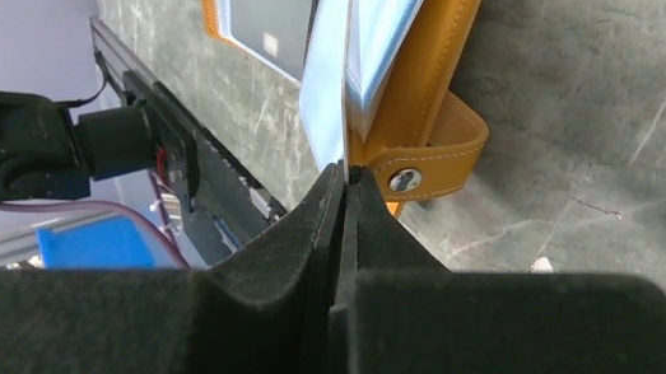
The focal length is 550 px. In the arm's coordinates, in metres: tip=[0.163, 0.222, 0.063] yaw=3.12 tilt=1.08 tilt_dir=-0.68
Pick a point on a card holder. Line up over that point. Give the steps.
Card holder: pixel (429, 121)
Going straight down, the gripper lands at: (413, 158)
Gap right in the image ~ -0.009 m (as if seen from straight overhead; perspective puts the point's pixel right of the landing spot)
Gap up in the image ~ 0.006 m
Image right, in the arm's axes = (cos(yaw), sin(yaw)) = (cos(3.12), sin(3.12)) = (-1.000, 0.022)
Image up, in the arm's axes = (-sin(yaw), cos(yaw)) = (-0.022, -1.000)
Move = gap right * image right + gap up * image up = -0.009 * (-1.000, 0.022) + 0.006 * (-0.022, -1.000) = (0.009, -0.006) m
Goal = tip + move = (0.163, 0.222) + (0.009, -0.006) = (0.172, 0.216) m
Length of the move = sqrt(0.009**2 + (-0.006)**2) = 0.011 m
Lined up to begin with (within 0.02 m)? 0.011 < 0.02, so yes
